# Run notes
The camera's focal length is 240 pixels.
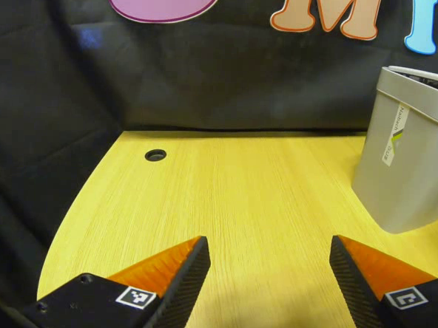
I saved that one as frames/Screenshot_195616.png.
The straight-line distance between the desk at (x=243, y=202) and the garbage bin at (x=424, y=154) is 319 millimetres.
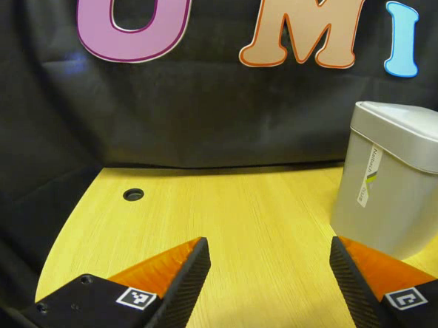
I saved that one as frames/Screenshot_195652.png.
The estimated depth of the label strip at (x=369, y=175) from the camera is 297 millimetres.
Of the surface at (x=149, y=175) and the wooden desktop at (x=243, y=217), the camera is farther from the surface at (x=149, y=175).
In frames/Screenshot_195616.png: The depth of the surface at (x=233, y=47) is 449 millimetres.
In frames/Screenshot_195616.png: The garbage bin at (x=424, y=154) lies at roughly 232 millimetres from the camera.
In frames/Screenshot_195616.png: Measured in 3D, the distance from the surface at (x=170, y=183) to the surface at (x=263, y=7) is 458 millimetres.
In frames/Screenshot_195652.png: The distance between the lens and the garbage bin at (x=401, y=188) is 231 millimetres.
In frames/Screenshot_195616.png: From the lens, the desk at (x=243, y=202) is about 433 millimetres away.
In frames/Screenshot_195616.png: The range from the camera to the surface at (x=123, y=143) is 624 millimetres.
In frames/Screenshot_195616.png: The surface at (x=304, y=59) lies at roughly 470 millimetres from the camera.
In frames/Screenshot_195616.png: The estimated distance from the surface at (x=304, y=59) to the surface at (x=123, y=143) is 530 millimetres.
